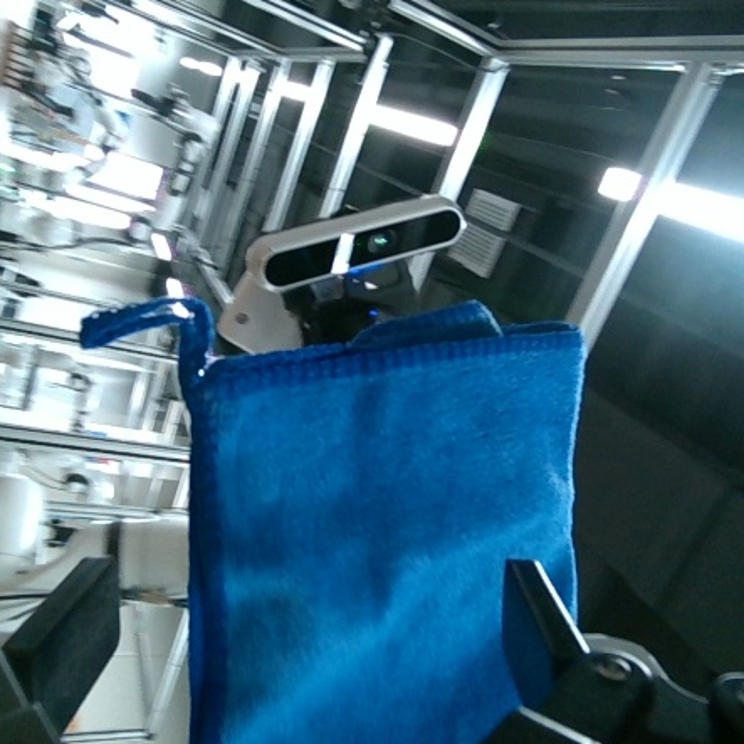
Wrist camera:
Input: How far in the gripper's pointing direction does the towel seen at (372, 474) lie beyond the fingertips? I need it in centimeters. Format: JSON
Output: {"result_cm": 1.8}
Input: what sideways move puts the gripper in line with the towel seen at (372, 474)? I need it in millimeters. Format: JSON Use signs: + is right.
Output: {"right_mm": 16}
